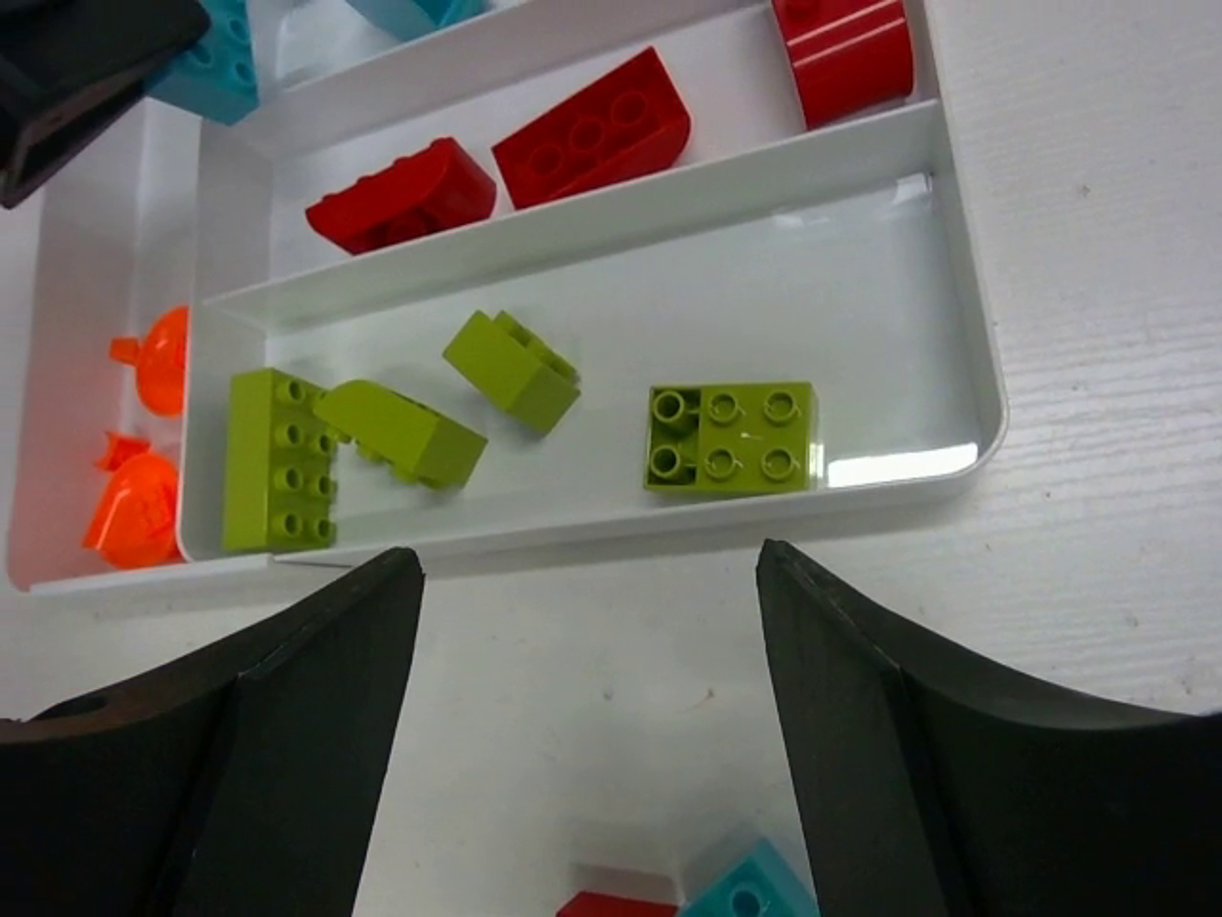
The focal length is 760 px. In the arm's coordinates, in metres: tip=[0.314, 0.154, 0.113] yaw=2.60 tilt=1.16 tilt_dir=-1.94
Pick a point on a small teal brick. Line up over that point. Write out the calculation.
Small teal brick: at (210, 81)
Spot straight below the gripper: (709, 596)
Offset right in the picture ≈ -0.142 m
Offset up in the picture ≈ 0.170 m
Picture right, in the arm's axes = (cos(yaw), sin(yaw)) = (cos(2.60), sin(2.60)) = (-0.857, 0.516)
Picture up, in the arm's axes = (-sin(yaw), cos(yaw)) = (-0.516, -0.857)
Move = offset right × picture right + offset up × picture up = -0.142 × (-0.857, 0.516) + 0.170 × (-0.516, -0.857) = (0.034, -0.219) m
Target = tip + move = (0.314, 0.154) + (0.034, -0.219) = (0.348, -0.065) m
Distance to move = √(0.034² + (-0.219)²) = 0.222 m
Already lined up (within 0.02 m)? 0.222 ≥ 0.02, so no
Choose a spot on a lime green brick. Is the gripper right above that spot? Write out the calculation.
Lime green brick: at (281, 449)
Spot straight below the gripper: (709, 596)
Offset right in the picture ≈ -0.141 m
Offset up in the picture ≈ 0.053 m
Picture right, in the arm's axes = (cos(yaw), sin(yaw)) = (cos(2.60), sin(2.60)) = (-0.857, 0.516)
Picture up, in the arm's axes = (-sin(yaw), cos(yaw)) = (-0.516, -0.857)
Move = offset right × picture right + offset up × picture up = -0.141 × (-0.857, 0.516) + 0.053 × (-0.516, -0.857) = (0.093, -0.118) m
Target = tip + move = (0.314, 0.154) + (0.093, -0.118) = (0.407, 0.036) m
Distance to move = √(0.093² + (-0.118)²) = 0.150 m
Lined up (within 0.02 m)? 0.150 ≥ 0.02, so no
